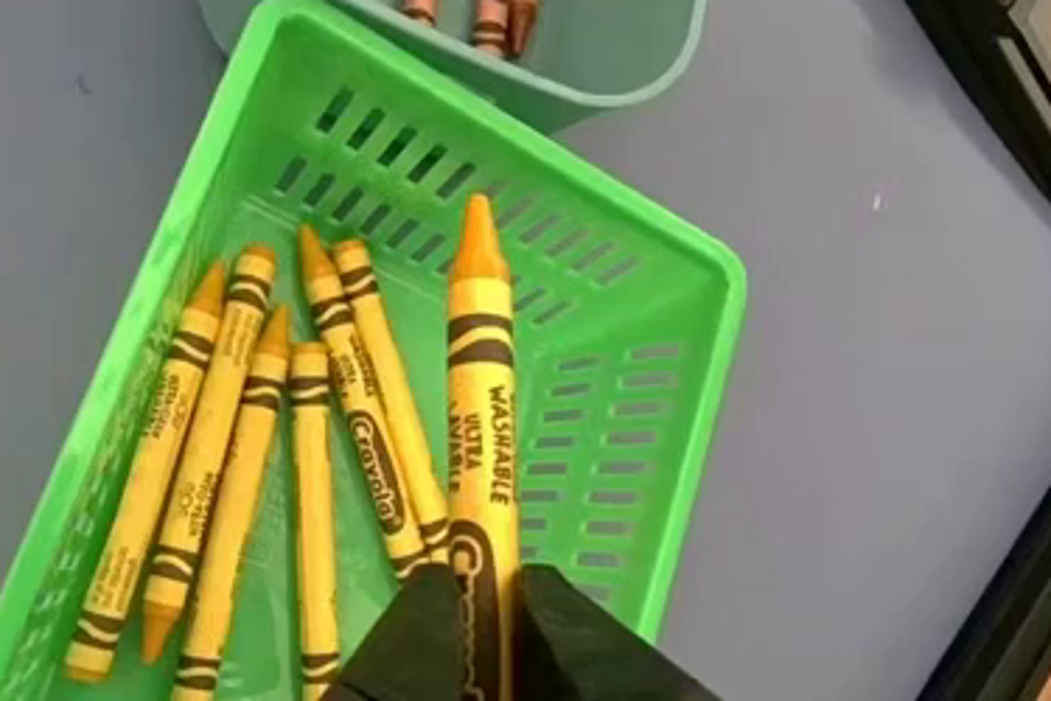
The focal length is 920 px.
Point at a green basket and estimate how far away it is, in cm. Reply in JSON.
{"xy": [348, 144], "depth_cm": 18.3}
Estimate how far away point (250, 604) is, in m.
0.200
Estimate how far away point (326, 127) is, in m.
0.180
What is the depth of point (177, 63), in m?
0.204
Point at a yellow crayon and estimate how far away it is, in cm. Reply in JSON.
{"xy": [194, 340], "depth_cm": 19.1}
